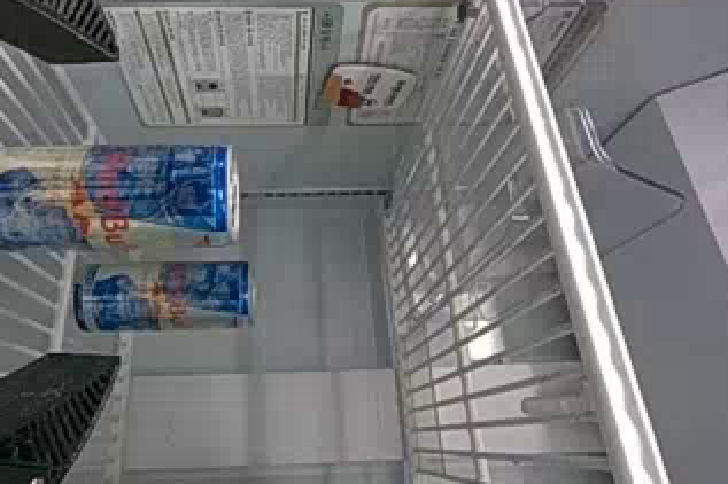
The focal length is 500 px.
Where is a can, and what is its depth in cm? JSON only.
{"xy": [99, 198], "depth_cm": 23.0}
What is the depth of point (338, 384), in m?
0.495
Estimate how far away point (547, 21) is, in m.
0.342
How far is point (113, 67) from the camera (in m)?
0.371
